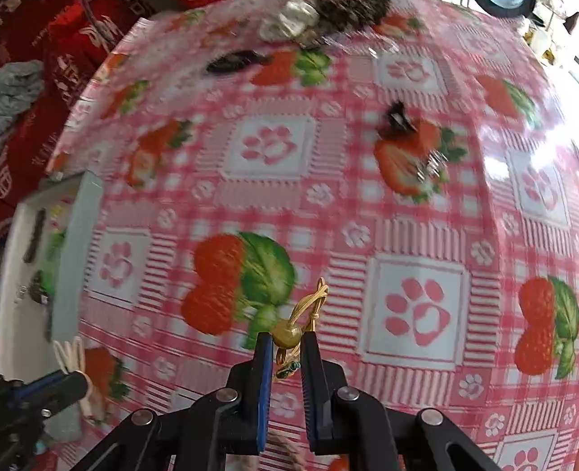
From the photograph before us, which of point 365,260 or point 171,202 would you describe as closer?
point 365,260

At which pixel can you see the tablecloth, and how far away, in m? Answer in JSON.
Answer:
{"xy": [417, 181], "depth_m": 0.195}

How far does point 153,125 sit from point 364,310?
0.979 ft

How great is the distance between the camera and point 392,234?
185 mm

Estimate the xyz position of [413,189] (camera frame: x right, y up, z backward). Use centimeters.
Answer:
(9.4, 3.7, -19.4)

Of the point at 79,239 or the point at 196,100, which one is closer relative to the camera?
the point at 79,239

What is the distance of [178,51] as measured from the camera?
0.352 meters

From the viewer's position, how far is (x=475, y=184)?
0.610ft

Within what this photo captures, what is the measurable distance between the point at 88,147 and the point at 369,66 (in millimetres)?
382

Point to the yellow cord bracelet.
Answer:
(314, 307)

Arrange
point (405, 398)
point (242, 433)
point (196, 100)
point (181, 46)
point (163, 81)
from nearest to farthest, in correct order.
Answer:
point (242, 433) < point (405, 398) < point (196, 100) < point (163, 81) < point (181, 46)

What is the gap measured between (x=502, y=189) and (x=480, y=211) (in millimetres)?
37

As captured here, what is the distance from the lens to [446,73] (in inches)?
9.23

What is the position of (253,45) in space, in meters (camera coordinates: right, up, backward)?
(-0.046, 0.259, -0.306)

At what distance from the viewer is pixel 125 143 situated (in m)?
0.285

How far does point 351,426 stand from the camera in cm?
5.9

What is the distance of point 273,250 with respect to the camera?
0.198m

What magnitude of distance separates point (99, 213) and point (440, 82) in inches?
15.46

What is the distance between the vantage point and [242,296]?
19.0 cm
